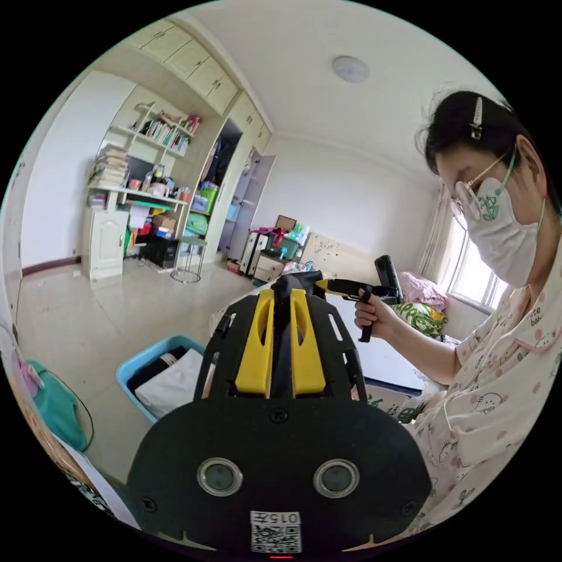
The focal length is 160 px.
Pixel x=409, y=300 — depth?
2.38 metres

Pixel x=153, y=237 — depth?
2.44 metres

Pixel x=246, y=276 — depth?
3.90 metres

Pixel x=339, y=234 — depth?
3.72 metres

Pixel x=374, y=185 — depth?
3.27 metres

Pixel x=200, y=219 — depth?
3.06 metres

